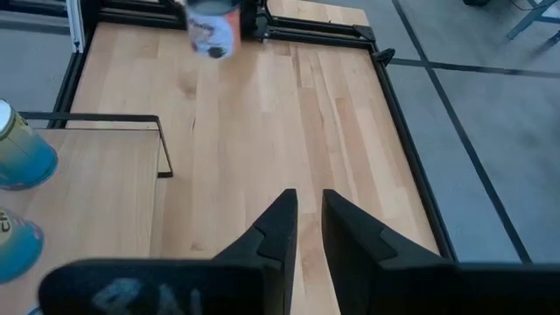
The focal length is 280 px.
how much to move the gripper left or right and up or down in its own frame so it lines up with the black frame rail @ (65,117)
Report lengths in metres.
0.276 metres left / 0.022 metres down

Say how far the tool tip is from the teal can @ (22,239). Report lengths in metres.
0.310 metres

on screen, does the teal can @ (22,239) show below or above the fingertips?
below

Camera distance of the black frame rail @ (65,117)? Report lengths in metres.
0.346 metres

